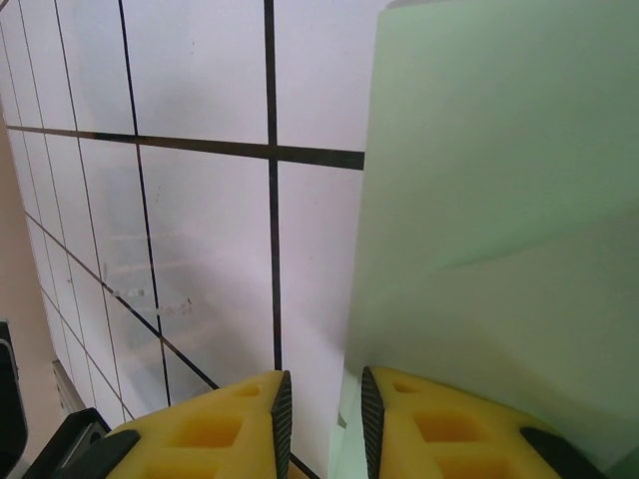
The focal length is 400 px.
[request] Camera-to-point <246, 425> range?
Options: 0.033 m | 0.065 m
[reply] 0.065 m
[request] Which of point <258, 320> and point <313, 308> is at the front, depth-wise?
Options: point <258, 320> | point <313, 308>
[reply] point <313, 308>
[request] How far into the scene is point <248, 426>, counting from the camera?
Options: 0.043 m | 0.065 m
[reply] 0.065 m
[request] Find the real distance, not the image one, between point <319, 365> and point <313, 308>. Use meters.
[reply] 0.017 m.
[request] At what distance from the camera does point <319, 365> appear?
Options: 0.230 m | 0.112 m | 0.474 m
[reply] 0.112 m
